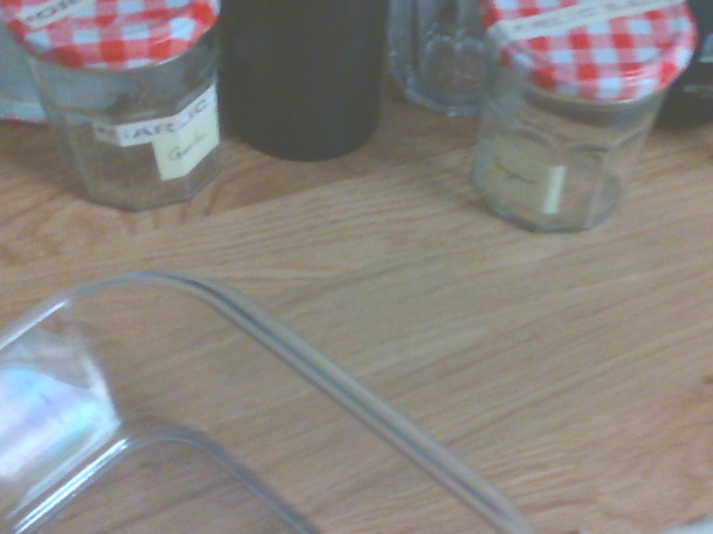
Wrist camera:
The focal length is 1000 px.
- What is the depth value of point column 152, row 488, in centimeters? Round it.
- Approx. 36 centimeters
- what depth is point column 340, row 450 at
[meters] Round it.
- Approx. 0.37 meters
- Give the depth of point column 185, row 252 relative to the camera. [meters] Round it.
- Approx. 0.43 meters
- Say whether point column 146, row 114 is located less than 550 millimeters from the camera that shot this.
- Yes
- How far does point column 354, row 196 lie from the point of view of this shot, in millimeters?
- Approx. 449 millimeters
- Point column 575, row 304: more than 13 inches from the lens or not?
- Yes
